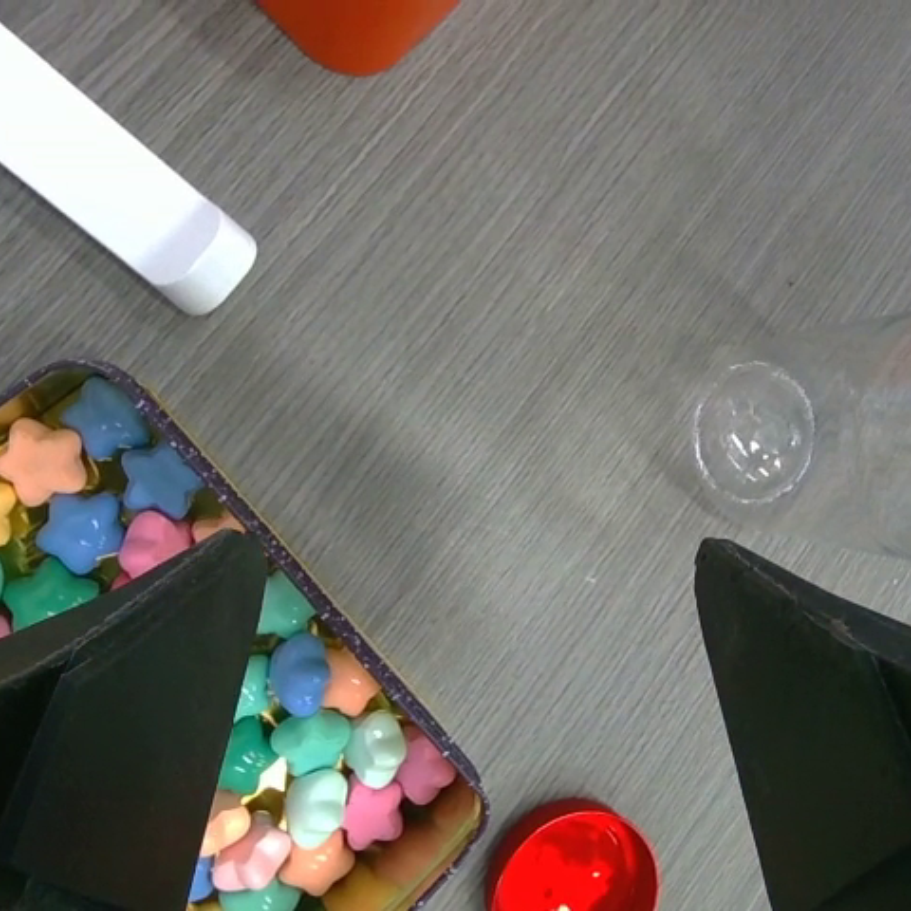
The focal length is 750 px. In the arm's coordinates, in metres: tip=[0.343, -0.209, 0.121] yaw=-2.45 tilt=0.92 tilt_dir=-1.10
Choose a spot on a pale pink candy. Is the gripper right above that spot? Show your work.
Pale pink candy: pixel (249, 864)
Spot straight below the gripper: (392, 515)
Error right in the image ~ -0.047 m
Error up in the image ~ -0.102 m
Image right, in the arm's axes = (cos(yaw), sin(yaw)) = (cos(-2.45), sin(-2.45)) = (-0.770, -0.638)
Image up, in the arm's axes = (-sin(yaw), cos(yaw)) = (0.638, -0.770)
Move = error right * image right + error up * image up = -0.047 * (-0.770, -0.638) + (-0.102) * (0.638, -0.770) = (-0.029, 0.109) m
Target = tip + move = (0.343, -0.209) + (-0.029, 0.109) = (0.314, -0.100) m
Length of the move = sqrt((-0.029)**2 + 0.109**2) = 0.113 m
Lined up (within 0.02 m)? 0.113 >= 0.02, so no
